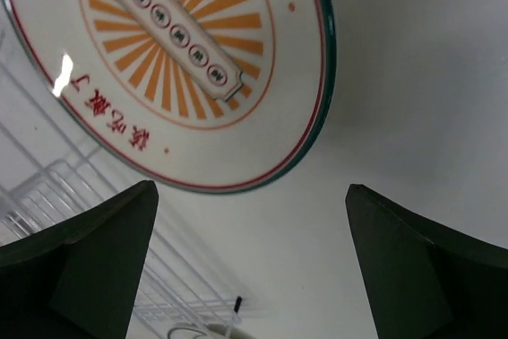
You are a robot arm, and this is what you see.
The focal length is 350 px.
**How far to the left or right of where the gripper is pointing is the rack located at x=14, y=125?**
Close to 23.0 cm to the left.

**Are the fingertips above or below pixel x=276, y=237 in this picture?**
The fingertips appear above pixel x=276, y=237 in the picture.

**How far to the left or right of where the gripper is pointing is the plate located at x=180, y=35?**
Close to 3.7 cm to the left.

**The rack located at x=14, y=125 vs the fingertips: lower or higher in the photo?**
The rack located at x=14, y=125 is higher in the photo.

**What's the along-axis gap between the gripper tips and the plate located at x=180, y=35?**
Roughly 8.6 cm ahead of the tips.

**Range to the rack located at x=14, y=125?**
Around 33.9 cm.

